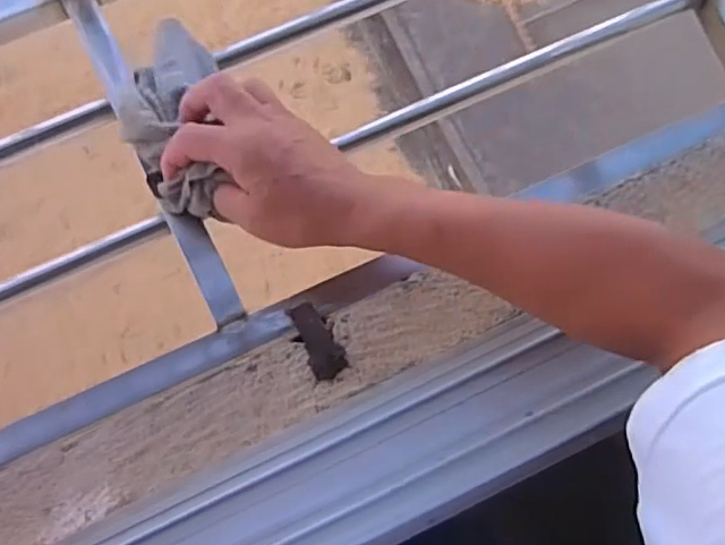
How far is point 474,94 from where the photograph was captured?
0.57 m

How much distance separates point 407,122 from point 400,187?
0.499 ft

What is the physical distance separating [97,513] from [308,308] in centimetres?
21.2

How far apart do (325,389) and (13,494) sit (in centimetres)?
23.4

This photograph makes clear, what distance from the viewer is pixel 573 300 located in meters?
0.39

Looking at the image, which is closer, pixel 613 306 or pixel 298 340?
pixel 613 306

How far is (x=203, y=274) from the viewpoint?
49.5 centimetres

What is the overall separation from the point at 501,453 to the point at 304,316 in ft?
0.57

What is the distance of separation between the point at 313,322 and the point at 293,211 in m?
0.10

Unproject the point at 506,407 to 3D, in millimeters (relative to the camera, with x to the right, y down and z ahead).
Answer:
(103, 99, 457)

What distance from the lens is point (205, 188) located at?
1.494ft

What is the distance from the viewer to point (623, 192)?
0.52 m

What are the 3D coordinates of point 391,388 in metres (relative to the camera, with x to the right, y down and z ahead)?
(0.020, 0.085, 0.454)

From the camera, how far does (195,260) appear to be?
497 mm

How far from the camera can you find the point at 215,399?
46.1 centimetres

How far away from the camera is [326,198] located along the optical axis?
0.42 meters

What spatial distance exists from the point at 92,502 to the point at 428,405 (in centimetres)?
24.9

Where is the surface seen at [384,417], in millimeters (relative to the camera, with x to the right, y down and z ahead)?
(15, 105, 448)

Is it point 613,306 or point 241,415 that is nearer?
point 613,306

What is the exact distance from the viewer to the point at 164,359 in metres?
0.49
